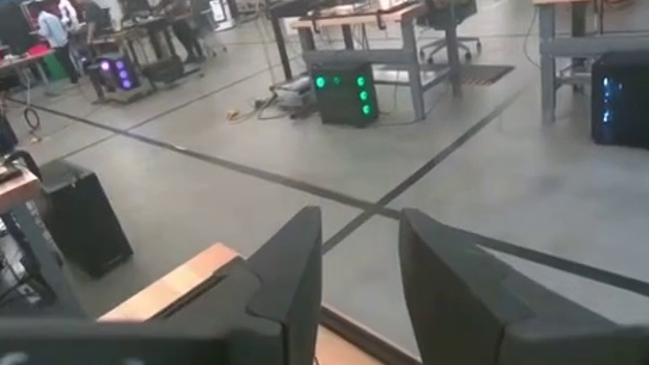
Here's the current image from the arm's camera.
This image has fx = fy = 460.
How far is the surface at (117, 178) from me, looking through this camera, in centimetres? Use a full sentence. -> The surface at (117, 178) has a depth from the camera of 372.3 centimetres.
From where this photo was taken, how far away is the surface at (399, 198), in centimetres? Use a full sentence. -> The distance from the camera to the surface at (399, 198) is 258.6 centimetres.
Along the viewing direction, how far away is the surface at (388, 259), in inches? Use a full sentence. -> From the lens, the surface at (388, 259) is about 84.0 inches away.
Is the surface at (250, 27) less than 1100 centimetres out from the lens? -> yes
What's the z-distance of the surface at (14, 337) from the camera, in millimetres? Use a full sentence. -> The camera is separated from the surface at (14, 337) by 35 millimetres.
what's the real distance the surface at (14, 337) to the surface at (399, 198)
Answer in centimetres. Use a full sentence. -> The distance separating the surface at (14, 337) and the surface at (399, 198) is roughly 259.2 centimetres.
